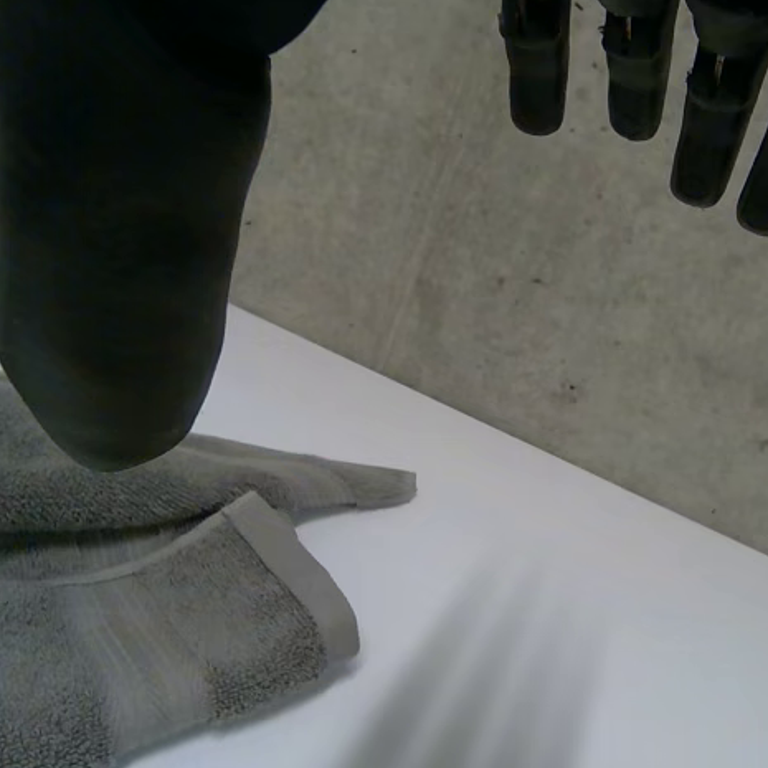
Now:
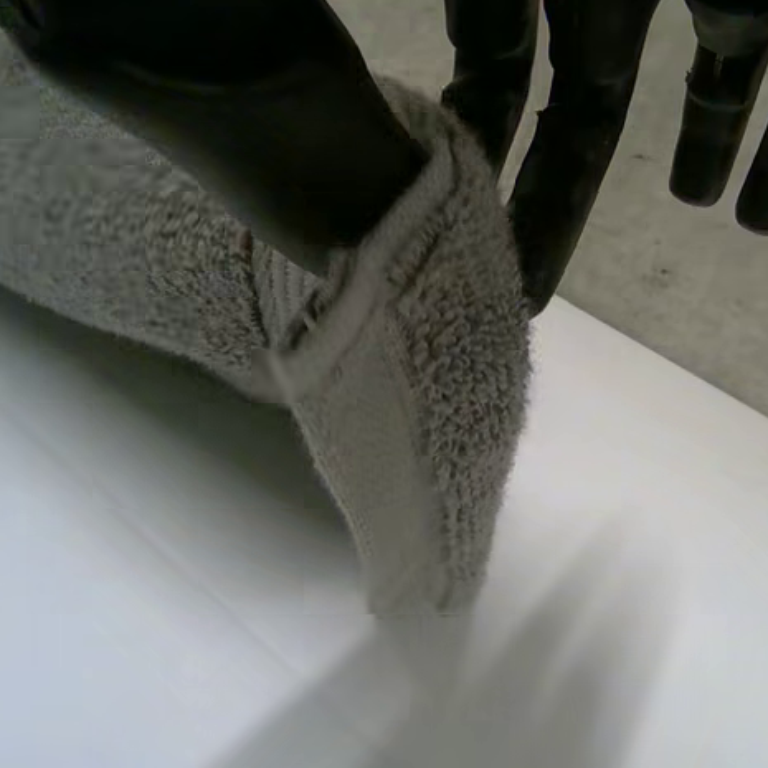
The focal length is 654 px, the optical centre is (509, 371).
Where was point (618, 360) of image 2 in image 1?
[542, 487]
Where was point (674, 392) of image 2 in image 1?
[599, 513]
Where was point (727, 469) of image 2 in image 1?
[663, 600]
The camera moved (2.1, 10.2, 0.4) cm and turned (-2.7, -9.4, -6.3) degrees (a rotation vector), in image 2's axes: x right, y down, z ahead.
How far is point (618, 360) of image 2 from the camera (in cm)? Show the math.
Match in image 1: (542, 487)
Lens distortion: small
Without the rotation = (542, 487) rotated by (2.7, 9.4, 6.3) degrees = (639, 466)
Disparity in y = 466 − 360 = 106 px
Pixels from centre = 466 − 371 = 95 px
Depth = (focal length × move down − pixels from centre × move ahead) ÷ disparity = (654 × 10.2 − 95 × 0.4) ÷ 106 = (6670.8 − 38) ÷ 106 = 6632.8 ÷ 106 = 62.6 cm
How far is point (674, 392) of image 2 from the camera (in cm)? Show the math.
Match in image 1: (599, 513)
Lens distortion: small
Without the rotation = (599, 513) rotated by (2.7, 9.4, 6.3) degrees = (695, 501)
Disparity in y = 501 − 392 = 109 px
Pixels from centre = 501 − 371 = 130 px
Depth = (focal length × move down − pixels from centre × move ahead) ÷ disparity = (654 × 10.2 − 130 × 0.4) ÷ 109 = (6670.8 − 52) ÷ 109 = 6618.8 ÷ 109 = 60.7 cm
